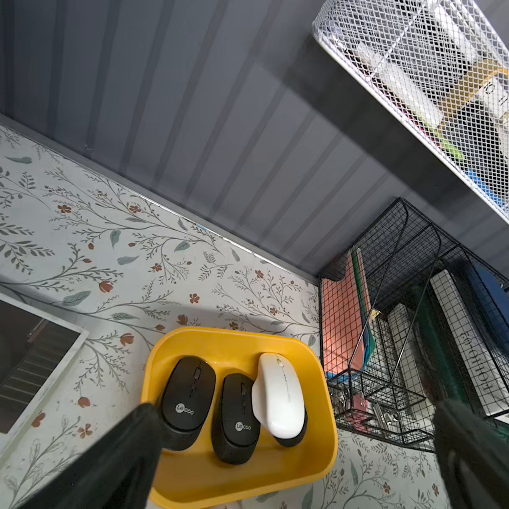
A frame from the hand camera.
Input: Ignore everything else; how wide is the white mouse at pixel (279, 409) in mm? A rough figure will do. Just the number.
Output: 66
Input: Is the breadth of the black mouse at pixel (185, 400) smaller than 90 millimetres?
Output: yes
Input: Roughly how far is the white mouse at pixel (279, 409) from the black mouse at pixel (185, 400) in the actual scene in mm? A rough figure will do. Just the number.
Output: 112
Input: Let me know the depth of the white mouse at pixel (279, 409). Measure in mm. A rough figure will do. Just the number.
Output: 355
